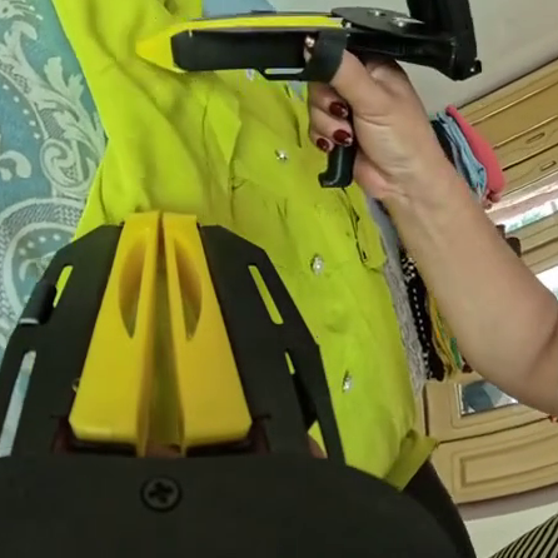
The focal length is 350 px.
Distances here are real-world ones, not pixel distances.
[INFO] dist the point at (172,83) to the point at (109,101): 6.7 cm
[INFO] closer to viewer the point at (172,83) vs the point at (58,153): the point at (58,153)
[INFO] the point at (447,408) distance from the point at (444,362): 97.0 cm
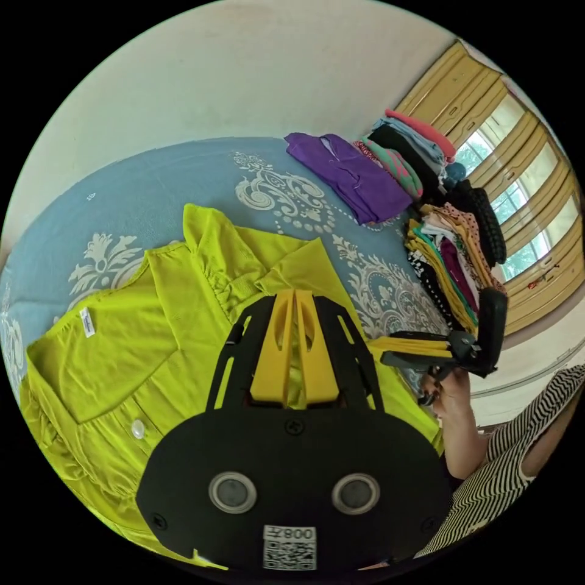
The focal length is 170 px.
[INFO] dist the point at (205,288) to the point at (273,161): 45.6 cm
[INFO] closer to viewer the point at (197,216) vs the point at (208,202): the point at (197,216)
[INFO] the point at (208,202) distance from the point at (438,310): 70.2 cm
